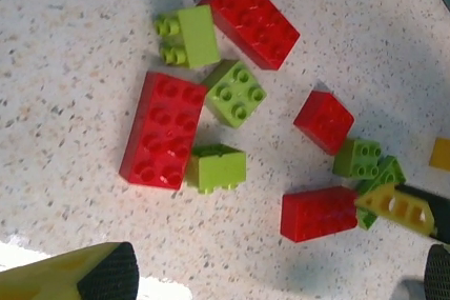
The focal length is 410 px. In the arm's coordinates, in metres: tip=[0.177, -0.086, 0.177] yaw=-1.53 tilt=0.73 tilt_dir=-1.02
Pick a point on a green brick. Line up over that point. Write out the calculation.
Green brick: pixel (234, 96)
Where the gripper would land: (95, 140)
Gap right in the picture: about 0.078 m
Gap up in the picture: about 0.022 m
Picture right, in the arm's axes = (cos(yaw), sin(yaw)) = (cos(-1.53), sin(-1.53)) = (0.041, -0.999)
Picture up, in the arm's axes = (-sin(yaw), cos(yaw)) = (0.999, 0.041)
Move = gap right * picture right + gap up * picture up = 0.078 * (0.041, -0.999) + 0.022 * (0.999, 0.041) = (0.025, -0.077) m
Target = tip + move = (0.177, -0.086) + (0.025, -0.077) = (0.202, -0.163) m
Length of the move = sqrt(0.025^2 + (-0.077)^2) = 0.081 m
Lined up before moving (within 0.02 m)? 0.081 >= 0.02, so no
